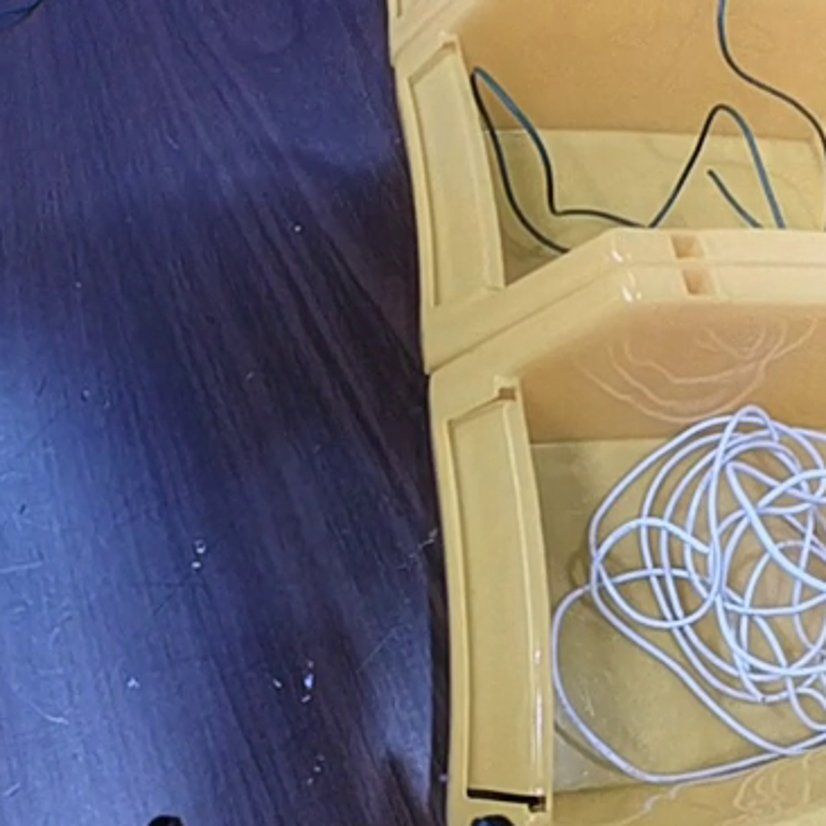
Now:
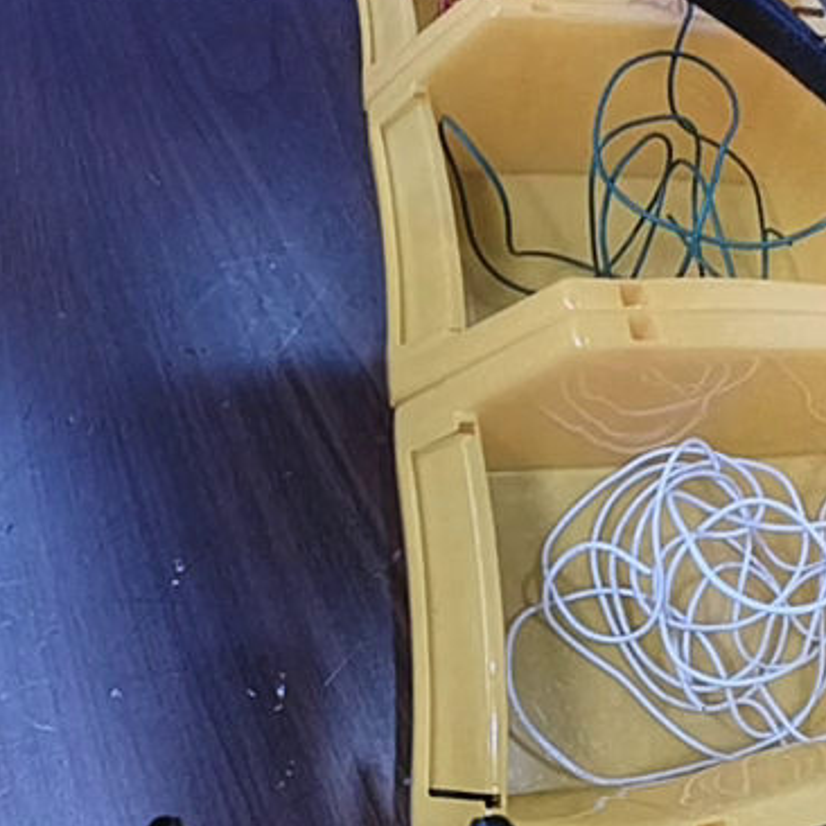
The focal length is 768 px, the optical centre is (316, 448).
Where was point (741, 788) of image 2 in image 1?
[803, 790]
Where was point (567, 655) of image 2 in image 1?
[616, 641]
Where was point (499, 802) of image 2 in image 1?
[544, 804]
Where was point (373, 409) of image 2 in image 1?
[407, 379]
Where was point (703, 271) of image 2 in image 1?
[754, 228]
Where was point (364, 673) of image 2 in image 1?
[398, 662]
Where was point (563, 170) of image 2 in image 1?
[602, 125]
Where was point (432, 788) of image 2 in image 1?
[470, 788]
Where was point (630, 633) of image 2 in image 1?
[684, 617]
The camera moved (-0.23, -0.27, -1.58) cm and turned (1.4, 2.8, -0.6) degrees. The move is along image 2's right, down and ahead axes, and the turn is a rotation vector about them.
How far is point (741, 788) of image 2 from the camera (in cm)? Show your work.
In image 1: (803, 790)
Lens distortion: too large to triangulate
Estimated depth ≈ 14.4 cm
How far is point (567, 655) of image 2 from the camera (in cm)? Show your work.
In image 1: (616, 641)
Lens distortion: too large to triangulate
Estimated depth ≈ 20.9 cm
